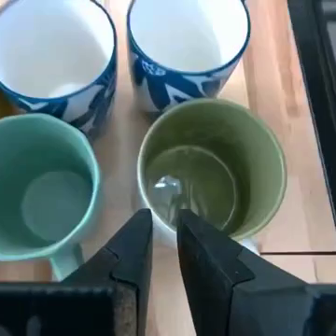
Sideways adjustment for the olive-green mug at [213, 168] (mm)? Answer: right by 56 millimeters
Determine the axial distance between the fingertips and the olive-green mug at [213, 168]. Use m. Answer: 0.166 meters
